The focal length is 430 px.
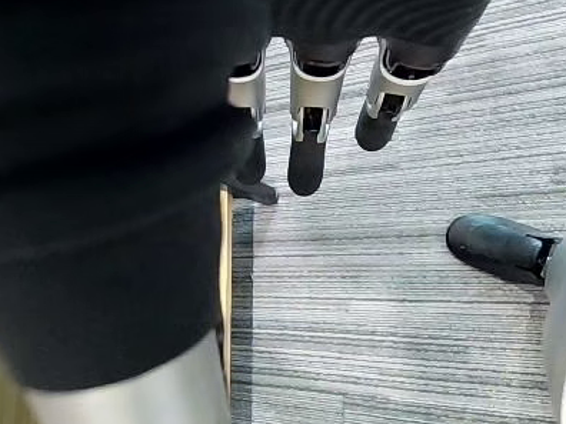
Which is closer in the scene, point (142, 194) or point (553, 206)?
point (142, 194)

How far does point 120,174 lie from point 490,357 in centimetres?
57.7

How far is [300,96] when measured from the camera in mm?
136

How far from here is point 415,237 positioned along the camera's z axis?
574mm

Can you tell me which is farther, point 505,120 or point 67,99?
point 505,120

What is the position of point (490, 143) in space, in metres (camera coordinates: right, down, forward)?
(0.264, -0.088, 0.548)

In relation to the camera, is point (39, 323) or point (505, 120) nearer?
point (39, 323)

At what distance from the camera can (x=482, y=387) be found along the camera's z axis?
1.729ft

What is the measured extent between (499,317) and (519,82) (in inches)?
11.63

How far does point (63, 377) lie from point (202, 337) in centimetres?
1.9

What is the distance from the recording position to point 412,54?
0.348ft

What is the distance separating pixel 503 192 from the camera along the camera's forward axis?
53.7 centimetres

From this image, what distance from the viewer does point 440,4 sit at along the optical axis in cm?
7.0

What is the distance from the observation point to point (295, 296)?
637mm

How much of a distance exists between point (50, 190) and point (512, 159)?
23.04 inches

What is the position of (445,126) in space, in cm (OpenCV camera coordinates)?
(21.5, -11.4, 57.1)

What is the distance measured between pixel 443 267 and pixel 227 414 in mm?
529

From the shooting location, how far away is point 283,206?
0.66 metres

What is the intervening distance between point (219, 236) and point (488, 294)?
21.46 inches

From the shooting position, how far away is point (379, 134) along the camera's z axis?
17.6cm

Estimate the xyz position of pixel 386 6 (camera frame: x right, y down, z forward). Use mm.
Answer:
(16, -33, 68)

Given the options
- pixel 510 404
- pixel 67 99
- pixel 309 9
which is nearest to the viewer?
pixel 67 99

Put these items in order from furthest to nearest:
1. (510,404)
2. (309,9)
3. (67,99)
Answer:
(510,404) → (309,9) → (67,99)
